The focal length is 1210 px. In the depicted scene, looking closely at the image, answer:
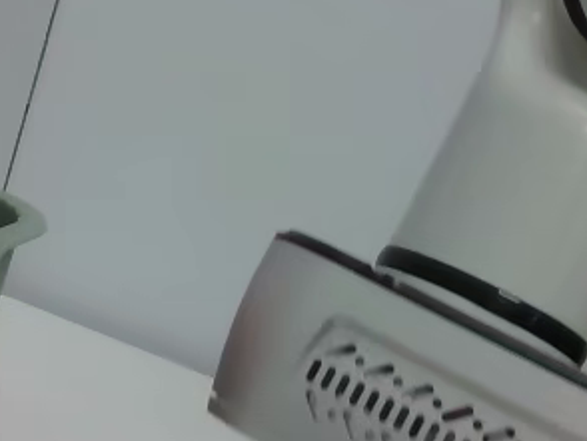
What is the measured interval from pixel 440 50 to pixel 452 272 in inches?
22.96

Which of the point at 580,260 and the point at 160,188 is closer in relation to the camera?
the point at 580,260

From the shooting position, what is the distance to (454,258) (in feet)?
1.14

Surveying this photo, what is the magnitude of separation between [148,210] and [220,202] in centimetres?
5.9

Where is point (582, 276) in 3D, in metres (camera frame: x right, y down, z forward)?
(0.077, 0.015, 0.344)

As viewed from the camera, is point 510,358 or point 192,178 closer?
point 510,358

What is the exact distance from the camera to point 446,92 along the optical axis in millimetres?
909

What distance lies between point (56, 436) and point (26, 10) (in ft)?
1.27

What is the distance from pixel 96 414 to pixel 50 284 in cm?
22.8

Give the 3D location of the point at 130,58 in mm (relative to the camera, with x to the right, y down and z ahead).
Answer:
(-127, -127, 945)

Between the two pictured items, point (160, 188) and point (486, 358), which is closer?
point (486, 358)

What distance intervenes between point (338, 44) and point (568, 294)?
1.958ft

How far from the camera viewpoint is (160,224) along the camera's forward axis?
95.5 cm

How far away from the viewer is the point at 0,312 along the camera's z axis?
904 mm

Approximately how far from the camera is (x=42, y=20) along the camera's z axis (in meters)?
0.97

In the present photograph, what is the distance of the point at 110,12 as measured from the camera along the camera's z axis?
944 mm

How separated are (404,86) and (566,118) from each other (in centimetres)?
57.0

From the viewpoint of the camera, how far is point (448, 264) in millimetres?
346

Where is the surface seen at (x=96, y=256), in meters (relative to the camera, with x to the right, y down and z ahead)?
(-0.157, 0.029, 0.967)

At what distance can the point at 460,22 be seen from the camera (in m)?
0.90

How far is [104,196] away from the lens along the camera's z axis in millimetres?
961
